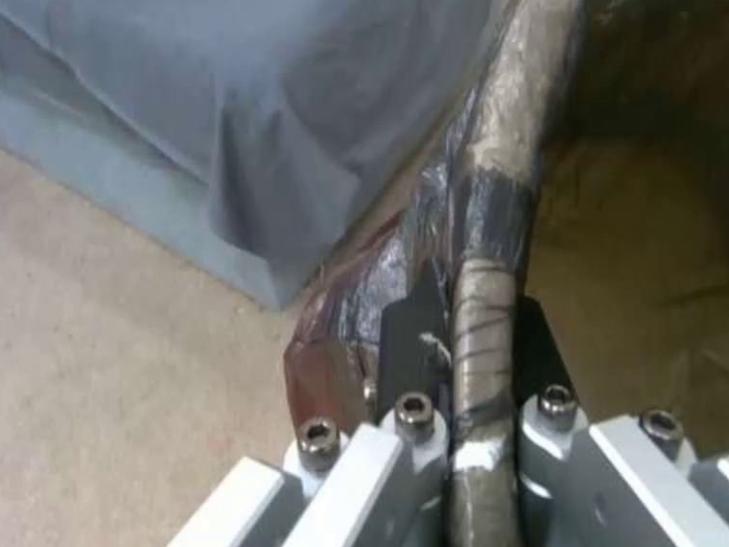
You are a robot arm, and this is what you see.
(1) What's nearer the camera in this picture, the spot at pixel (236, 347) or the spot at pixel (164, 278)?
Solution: The spot at pixel (236, 347)
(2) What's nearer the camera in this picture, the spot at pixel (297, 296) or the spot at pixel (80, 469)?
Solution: The spot at pixel (80, 469)
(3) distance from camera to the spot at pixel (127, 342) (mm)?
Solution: 678mm
